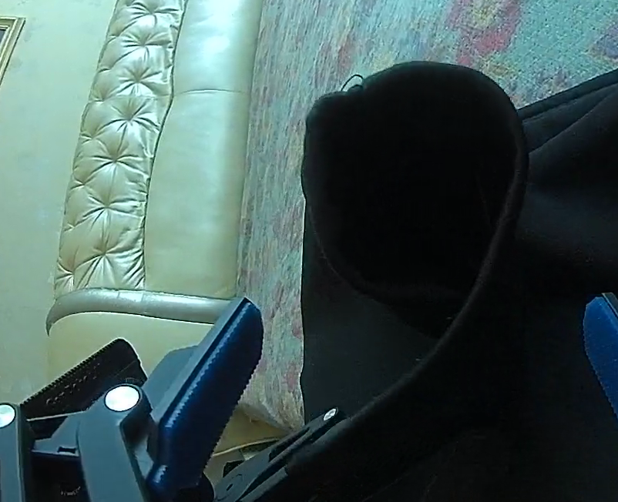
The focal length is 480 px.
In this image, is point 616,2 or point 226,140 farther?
point 226,140

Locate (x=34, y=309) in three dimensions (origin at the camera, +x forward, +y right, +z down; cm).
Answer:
(145.4, -97.0, 23.6)

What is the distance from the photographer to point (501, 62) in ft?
0.705

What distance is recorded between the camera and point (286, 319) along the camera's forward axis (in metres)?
0.717

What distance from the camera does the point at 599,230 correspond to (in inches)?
4.66

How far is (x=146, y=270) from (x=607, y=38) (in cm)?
125.2

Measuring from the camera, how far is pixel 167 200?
4.261 feet

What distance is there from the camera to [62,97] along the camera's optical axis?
160.8cm

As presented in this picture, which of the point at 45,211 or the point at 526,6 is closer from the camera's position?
the point at 526,6

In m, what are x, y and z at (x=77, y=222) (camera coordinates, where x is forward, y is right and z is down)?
(1.320, -0.709, -0.059)

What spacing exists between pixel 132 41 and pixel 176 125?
0.409m

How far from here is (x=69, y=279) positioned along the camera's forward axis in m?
1.283

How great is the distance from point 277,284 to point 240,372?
0.695 m

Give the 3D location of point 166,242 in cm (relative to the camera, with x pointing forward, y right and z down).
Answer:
(127.0, -39.5, -1.4)

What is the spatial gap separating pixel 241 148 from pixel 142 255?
0.408 m

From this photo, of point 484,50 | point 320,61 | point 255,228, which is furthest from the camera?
point 255,228

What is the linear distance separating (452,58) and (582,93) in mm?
133

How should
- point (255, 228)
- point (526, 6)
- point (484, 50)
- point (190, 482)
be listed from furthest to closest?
point (255, 228) → point (484, 50) → point (526, 6) → point (190, 482)

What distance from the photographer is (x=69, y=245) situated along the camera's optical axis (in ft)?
4.307

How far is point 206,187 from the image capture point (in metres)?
1.296

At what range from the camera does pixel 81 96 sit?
1627mm

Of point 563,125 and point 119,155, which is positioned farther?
point 119,155

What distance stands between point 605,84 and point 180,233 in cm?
122.7
